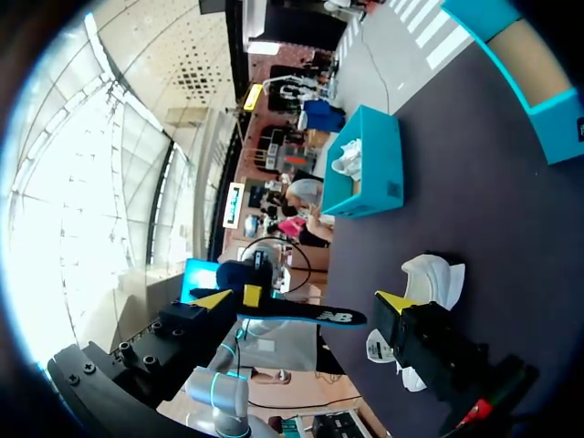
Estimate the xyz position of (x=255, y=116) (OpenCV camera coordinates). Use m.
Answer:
(-1.860, -4.048, 6.210)

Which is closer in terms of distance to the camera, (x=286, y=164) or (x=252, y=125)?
(x=286, y=164)

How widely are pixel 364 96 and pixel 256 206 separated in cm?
538.8

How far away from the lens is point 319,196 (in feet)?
6.463

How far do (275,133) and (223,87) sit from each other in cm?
266.7

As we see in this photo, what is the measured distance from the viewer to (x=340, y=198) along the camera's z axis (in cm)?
82.3

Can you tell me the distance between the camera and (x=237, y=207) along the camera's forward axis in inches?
266.51

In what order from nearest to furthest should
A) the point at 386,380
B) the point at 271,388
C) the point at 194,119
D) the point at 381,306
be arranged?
1. the point at 381,306
2. the point at 386,380
3. the point at 271,388
4. the point at 194,119

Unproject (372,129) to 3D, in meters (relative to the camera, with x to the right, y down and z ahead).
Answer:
(0.194, -0.272, 0.476)

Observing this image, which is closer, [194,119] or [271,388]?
[271,388]

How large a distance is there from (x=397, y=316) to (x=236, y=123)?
7877 mm

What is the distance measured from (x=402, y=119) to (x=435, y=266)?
1.533ft

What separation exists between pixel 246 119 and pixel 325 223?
20.607 feet

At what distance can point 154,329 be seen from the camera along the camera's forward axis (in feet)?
0.183

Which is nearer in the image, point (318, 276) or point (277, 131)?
point (318, 276)

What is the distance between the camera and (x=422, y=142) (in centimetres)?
40.1

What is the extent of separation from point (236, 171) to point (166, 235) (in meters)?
3.491

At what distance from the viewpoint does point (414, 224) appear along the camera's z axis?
426 mm

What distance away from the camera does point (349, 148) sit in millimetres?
641

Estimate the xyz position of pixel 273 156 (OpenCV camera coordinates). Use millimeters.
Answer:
(-930, -2012, 5383)

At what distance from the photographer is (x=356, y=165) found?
0.657 m

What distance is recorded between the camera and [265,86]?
447.5cm

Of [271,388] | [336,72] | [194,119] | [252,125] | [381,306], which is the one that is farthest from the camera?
[252,125]
